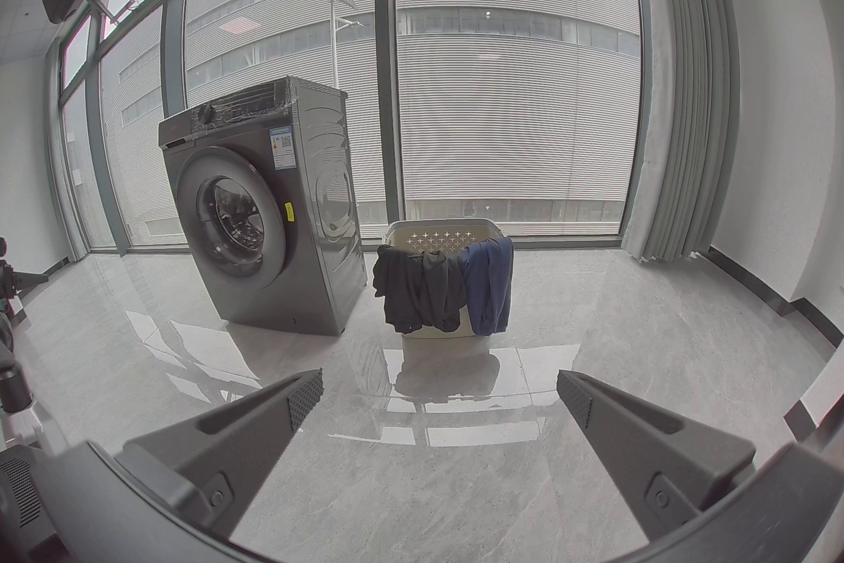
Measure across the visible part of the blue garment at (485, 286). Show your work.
Real size ≈ 12.6 cm
Edges: (466, 290), (510, 283)
Size in the image = sqrt((510 - 466)^2 + (290 - 283)^2) = 45 px
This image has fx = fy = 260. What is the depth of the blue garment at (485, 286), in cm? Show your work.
Distance = focal length * real size / size in the image = 260 * 12.6 / 45 = 72.8 cm
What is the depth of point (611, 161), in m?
1.318
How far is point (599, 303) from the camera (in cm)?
97.4
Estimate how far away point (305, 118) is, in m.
0.604
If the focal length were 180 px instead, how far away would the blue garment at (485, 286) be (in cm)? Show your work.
Distance = focal length * real size / size in the image = 180 * 12.6 / 45 = 50.4 cm
